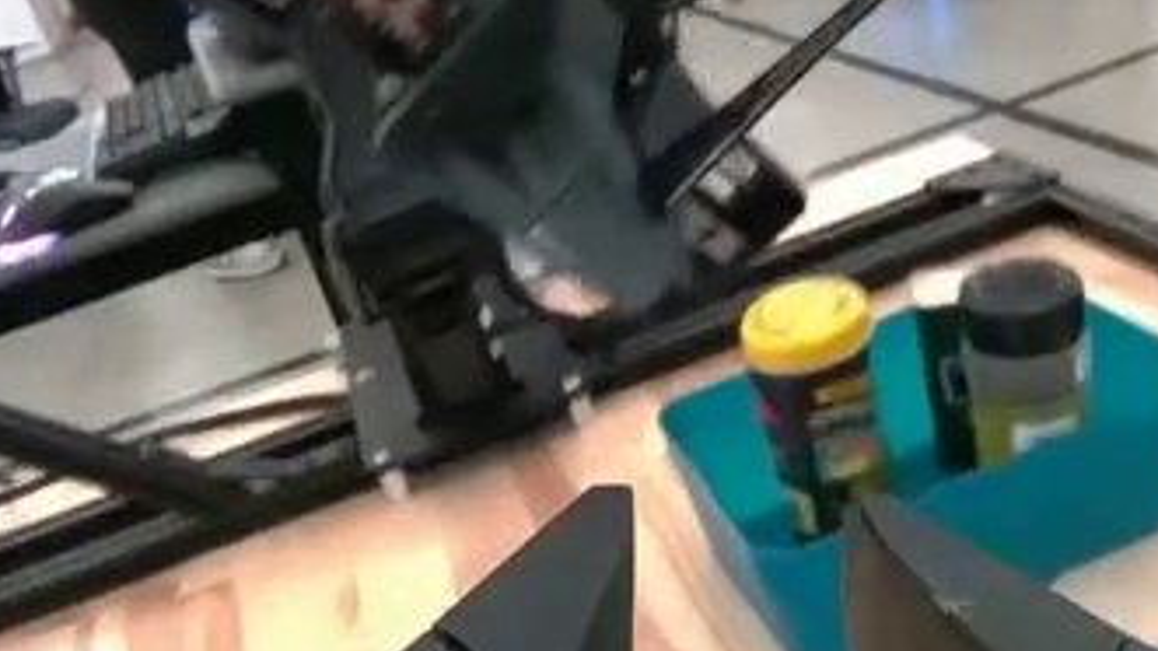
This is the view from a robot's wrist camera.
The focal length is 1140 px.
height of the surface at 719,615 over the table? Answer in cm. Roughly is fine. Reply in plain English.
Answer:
Relative to the table, the height of the surface at 719,615 is 0 cm.
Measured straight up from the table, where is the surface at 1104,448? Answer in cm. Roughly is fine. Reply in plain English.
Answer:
Relative to the table, the height of the surface at 1104,448 is 5 cm.
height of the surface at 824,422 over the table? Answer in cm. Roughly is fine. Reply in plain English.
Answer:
Relative to the table, the height of the surface at 824,422 is 7 cm.
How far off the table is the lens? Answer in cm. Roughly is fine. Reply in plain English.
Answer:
The lens's height over the table is 32 cm.
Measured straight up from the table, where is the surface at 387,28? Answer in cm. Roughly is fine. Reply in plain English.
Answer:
Relative to the table, the height of the surface at 387,28 is 27 cm.
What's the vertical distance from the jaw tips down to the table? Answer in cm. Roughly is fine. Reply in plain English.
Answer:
The fingertips are 25 cm off the table.
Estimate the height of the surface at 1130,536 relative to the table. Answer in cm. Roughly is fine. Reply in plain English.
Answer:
Relative to the table, the height of the surface at 1130,536 is 0 cm.
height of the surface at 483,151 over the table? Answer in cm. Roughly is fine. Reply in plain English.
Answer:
Measured up from the table, the surface at 483,151 is at 24 cm.
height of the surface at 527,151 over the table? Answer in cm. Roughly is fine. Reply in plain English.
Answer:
The surface at 527,151 is 24 cm above the table.
